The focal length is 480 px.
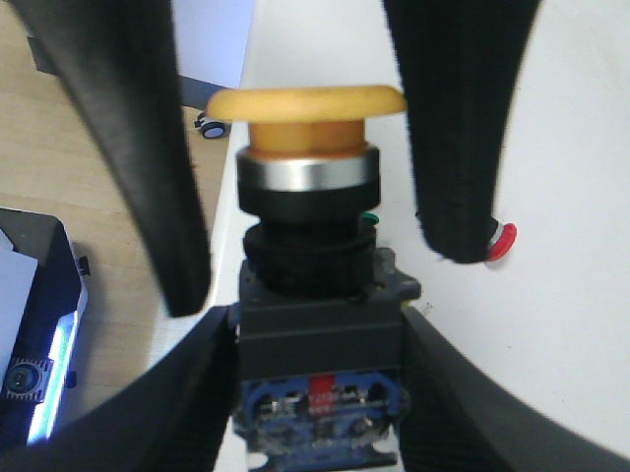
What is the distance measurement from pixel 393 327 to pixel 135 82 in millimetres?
66

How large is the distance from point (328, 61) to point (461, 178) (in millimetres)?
384

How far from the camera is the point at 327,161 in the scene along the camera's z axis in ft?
0.298

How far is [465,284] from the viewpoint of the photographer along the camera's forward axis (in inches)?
16.60

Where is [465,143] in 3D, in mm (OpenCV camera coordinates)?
(26, -14, 84)

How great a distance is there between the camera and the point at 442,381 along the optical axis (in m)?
0.081

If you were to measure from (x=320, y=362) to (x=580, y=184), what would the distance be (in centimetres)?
46.8

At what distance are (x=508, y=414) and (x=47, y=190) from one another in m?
1.140

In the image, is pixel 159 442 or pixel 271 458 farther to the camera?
pixel 271 458

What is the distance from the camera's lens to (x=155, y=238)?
0.080 m

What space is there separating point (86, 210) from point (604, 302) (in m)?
0.969

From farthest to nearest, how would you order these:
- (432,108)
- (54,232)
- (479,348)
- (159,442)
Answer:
1. (54,232)
2. (479,348)
3. (432,108)
4. (159,442)

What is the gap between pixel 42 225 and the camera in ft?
2.777

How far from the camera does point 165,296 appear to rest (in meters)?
0.088

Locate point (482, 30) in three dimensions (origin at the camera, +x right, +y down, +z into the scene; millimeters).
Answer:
(24, -28, 70)

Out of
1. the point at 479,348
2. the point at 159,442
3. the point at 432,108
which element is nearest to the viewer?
the point at 159,442

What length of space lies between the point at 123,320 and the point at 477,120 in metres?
1.037

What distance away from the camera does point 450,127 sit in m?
0.083

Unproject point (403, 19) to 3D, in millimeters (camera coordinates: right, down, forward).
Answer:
(16, -35, 84)

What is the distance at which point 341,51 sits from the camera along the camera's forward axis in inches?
17.89

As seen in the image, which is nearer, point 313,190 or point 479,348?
point 313,190

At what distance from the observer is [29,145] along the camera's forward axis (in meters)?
1.067

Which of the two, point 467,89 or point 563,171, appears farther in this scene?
point 563,171
